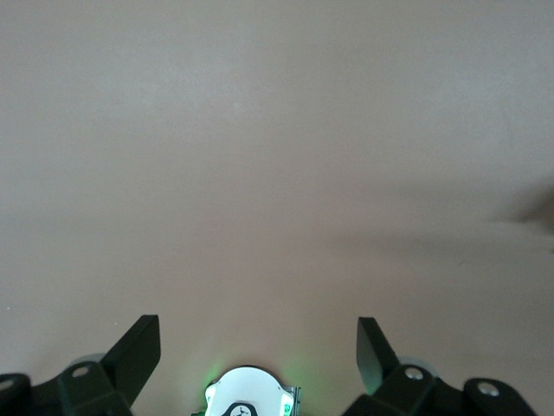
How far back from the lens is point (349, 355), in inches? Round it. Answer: 26
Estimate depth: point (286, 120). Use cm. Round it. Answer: 57
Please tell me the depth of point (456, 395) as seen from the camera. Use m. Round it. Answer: 0.10
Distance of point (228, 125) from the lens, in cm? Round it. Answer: 58
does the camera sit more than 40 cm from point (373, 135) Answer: Yep.
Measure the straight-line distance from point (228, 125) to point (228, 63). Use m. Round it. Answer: 0.10
